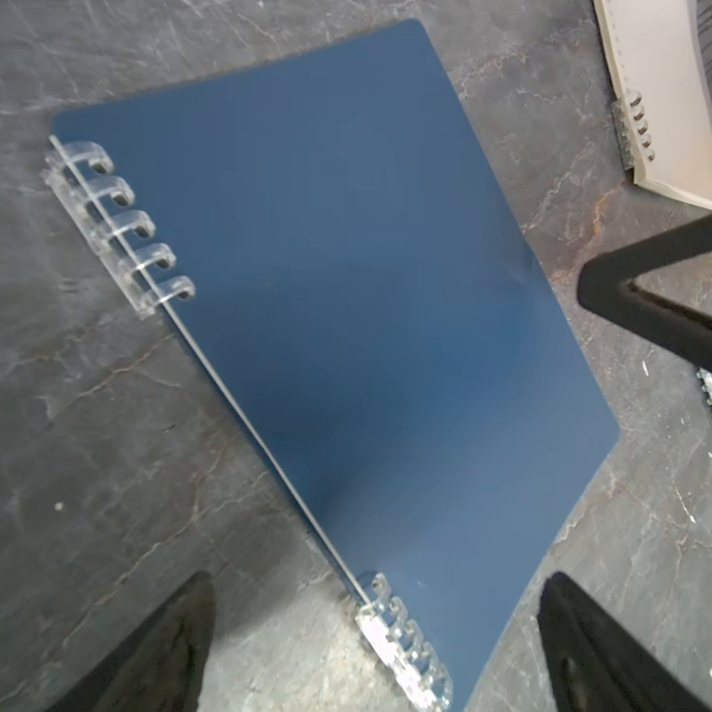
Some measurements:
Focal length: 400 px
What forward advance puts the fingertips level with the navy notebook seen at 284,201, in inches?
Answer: ~3.4 inches
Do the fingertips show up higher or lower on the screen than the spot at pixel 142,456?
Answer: Lower
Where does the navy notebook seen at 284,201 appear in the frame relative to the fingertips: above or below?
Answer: Above
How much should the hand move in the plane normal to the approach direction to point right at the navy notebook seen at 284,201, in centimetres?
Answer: Left 3.4 centimetres / up 7.1 centimetres
